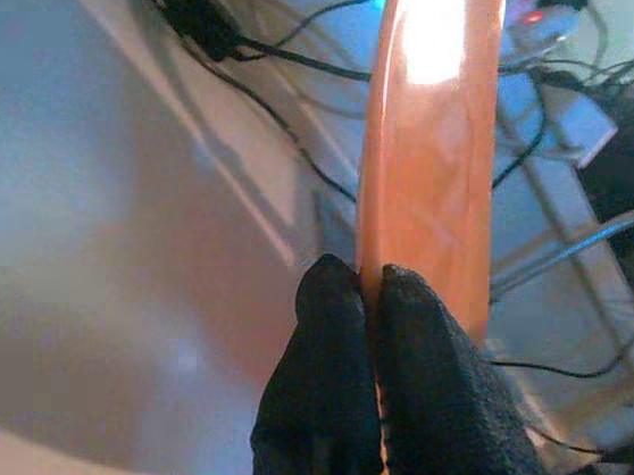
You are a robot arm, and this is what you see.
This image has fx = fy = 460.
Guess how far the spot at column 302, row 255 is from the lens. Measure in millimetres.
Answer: 345 millimetres
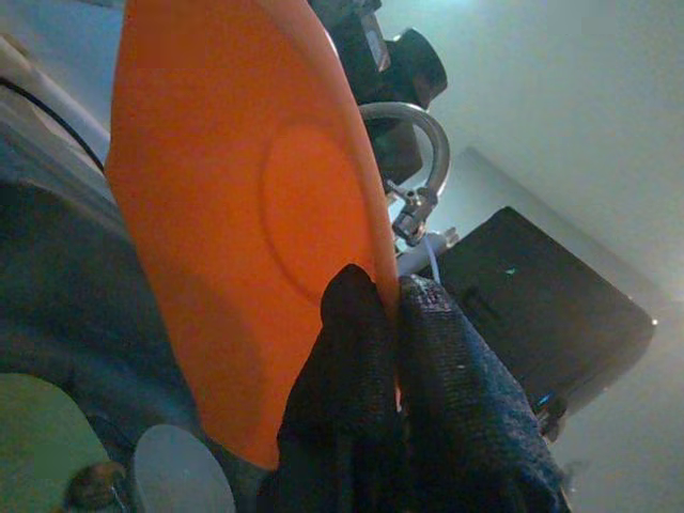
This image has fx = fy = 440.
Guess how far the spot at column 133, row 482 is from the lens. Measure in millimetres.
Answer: 427 millimetres
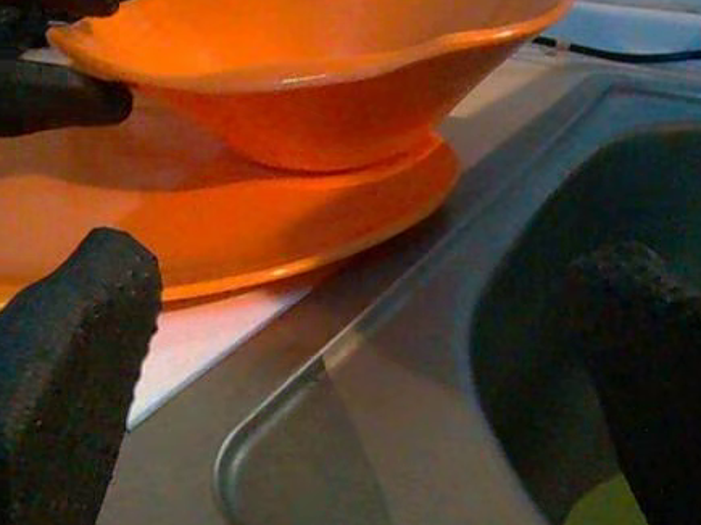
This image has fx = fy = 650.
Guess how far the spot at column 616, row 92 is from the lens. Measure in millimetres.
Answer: 403 millimetres
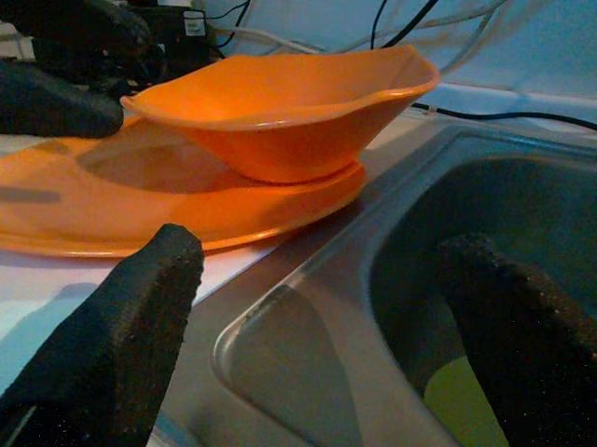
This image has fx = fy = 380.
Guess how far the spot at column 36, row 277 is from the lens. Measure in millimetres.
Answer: 177 millimetres
